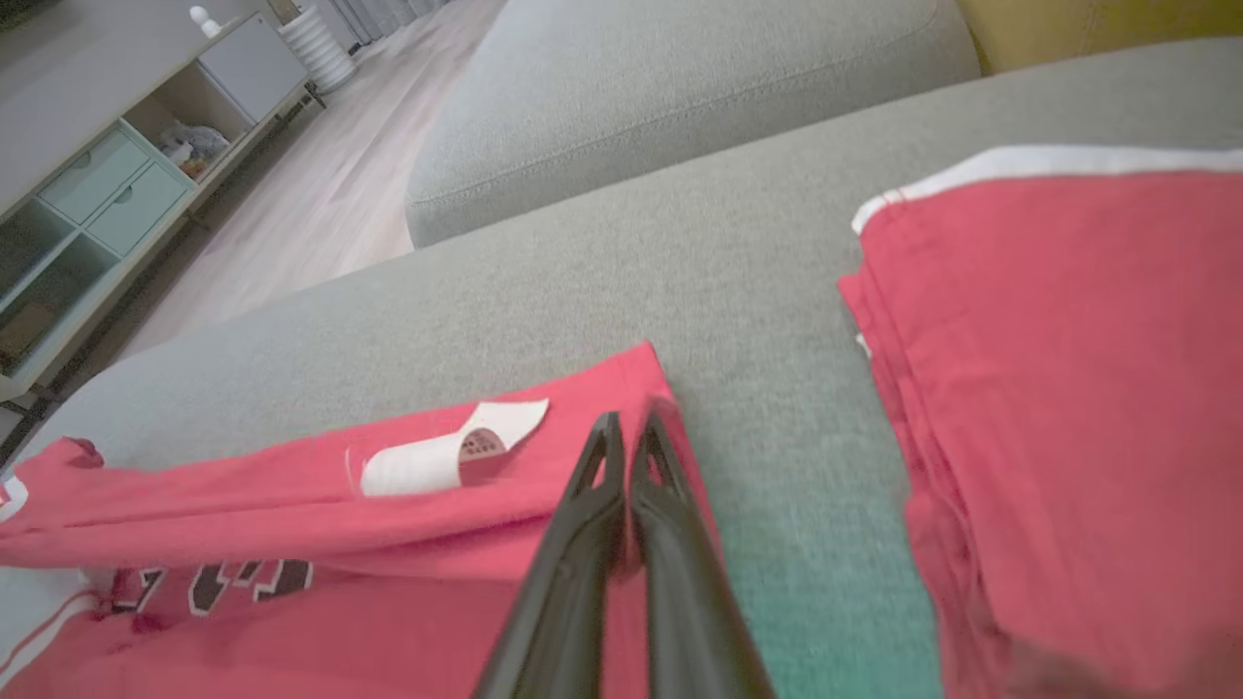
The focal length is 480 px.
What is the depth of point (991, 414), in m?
0.108
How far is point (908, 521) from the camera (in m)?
0.119
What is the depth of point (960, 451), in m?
0.107
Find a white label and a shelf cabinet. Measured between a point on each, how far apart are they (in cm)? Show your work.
White label: at (438, 461), depth ≈ 16.5 cm
Shelf cabinet: at (107, 183), depth ≈ 154.5 cm
Offset across the image ≈ 185.6 cm
Depth offset = 154.5 − 16.5 = 138.0 cm
Distance = √(offset across the image² + depth offset²) = √(185.6² + 138.0²) = 231.3 cm
